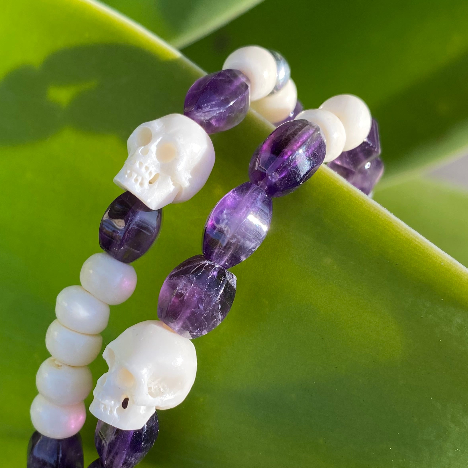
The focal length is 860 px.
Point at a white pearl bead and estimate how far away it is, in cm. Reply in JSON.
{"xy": [72, 345], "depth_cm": 9.9}
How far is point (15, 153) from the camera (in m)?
0.10
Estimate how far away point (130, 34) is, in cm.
9.7
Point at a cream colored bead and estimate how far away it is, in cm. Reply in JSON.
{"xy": [108, 279], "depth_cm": 9.7}
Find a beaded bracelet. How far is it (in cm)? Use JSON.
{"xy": [180, 315], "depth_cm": 9.3}
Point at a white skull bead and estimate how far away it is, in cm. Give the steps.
Location: (143, 375)
Endpoints: (102, 420), (179, 335)
Apparent size = √((179 − 102)² + (420 − 335)²) = 115 px
True size ≈ 1.2 cm
Distance from the camera = focal length × true size / apparent size = 860 × 1.2 / 115 = 9.0 cm
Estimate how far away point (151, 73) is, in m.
0.10
